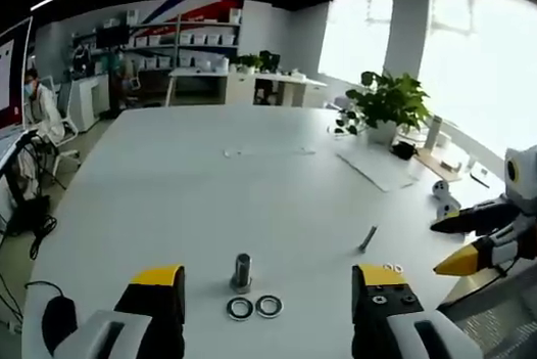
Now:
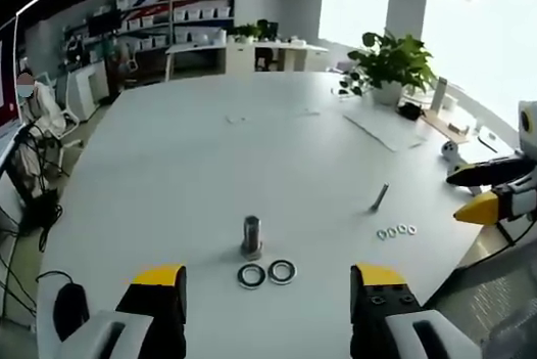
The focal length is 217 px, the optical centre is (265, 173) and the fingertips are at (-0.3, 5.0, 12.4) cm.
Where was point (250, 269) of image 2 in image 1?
[239, 302]
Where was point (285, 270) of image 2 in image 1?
[272, 305]
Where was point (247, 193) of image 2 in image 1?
[239, 229]
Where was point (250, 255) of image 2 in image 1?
[240, 289]
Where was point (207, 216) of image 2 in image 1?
[200, 248]
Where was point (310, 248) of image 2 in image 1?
[297, 285]
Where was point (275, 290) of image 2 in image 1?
[262, 323]
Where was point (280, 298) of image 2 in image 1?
[267, 330]
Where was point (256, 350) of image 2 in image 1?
out of view
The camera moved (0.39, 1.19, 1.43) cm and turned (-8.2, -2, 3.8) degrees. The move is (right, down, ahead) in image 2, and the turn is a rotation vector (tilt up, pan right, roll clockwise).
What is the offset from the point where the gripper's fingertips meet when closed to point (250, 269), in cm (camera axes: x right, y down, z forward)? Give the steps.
In image 1: (239, 302)
Lens distortion: too large to triangulate
Depth: about 26.2 cm
Right of the camera: about -2.0 cm
Down from the camera: about 12.5 cm
From the fingertips = (right, down, depth) - fingertips = (-2.0, 12.5, 26.2) - (-0.3, 5.0, 12.4) = (-1.7, 7.5, 13.8) cm
Would closing now pinch that exact spot? no
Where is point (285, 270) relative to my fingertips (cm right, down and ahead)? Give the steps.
In image 1: (272, 305)
Lens distortion: too large to triangulate
Depth: about 26.4 cm
Right of the camera: about 2.6 cm
Down from the camera: about 12.8 cm
From the fingertips = (right, down, depth) - fingertips = (2.6, 12.8, 26.4) - (-0.3, 5.0, 12.4) = (2.9, 7.8, 14.0) cm
Would closing now pinch that exact spot? no
